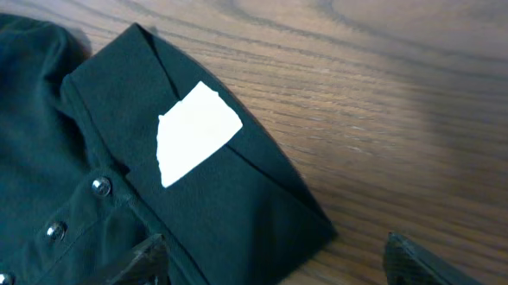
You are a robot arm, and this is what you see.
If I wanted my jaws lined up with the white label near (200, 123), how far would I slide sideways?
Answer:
To be in line with the white label near (200, 123), the fingertips should slide 45 mm left.
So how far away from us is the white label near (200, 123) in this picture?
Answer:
Relative to the camera, the white label near (200, 123) sits at a depth of 170 mm.
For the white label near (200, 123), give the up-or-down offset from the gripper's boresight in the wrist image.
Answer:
In the eye-in-hand camera, the up/down gap between the gripper's aim and the white label near (200, 123) is 17 mm up.
